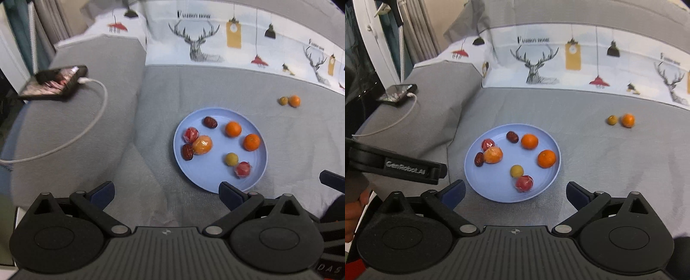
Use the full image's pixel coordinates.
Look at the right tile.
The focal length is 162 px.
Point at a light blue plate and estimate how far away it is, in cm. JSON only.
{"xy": [496, 187], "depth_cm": 30.4}
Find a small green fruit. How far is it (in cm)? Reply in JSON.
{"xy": [612, 120], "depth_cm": 36.5}
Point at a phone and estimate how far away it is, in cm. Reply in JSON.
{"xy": [397, 95], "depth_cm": 30.6}
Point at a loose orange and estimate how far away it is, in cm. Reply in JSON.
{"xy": [628, 120], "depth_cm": 34.5}
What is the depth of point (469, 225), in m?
0.060
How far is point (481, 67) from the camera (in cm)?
51.6
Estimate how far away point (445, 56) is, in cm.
46.4
